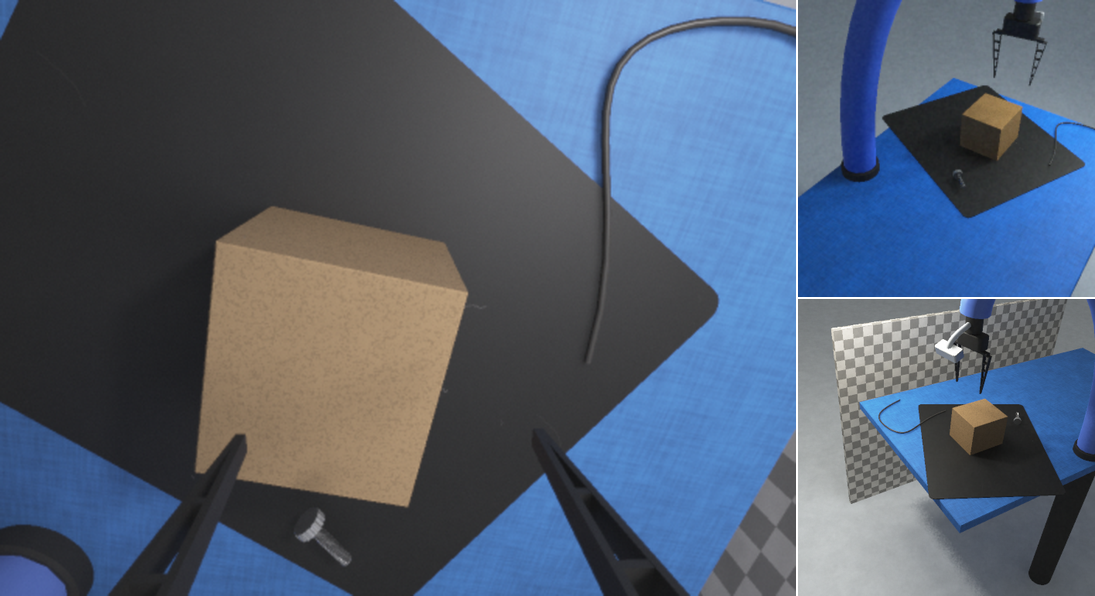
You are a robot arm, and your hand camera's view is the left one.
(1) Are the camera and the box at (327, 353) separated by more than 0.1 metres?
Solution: Yes.
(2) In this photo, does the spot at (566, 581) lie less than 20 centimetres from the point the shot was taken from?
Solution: No.
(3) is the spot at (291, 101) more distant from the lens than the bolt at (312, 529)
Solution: No.
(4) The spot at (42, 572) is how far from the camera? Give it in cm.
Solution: The spot at (42, 572) sits about 35.1 centimetres away.
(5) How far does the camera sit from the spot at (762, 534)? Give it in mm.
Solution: Approximately 538 millimetres.
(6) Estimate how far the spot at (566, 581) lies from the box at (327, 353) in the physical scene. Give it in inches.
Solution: 13.0 inches or so.
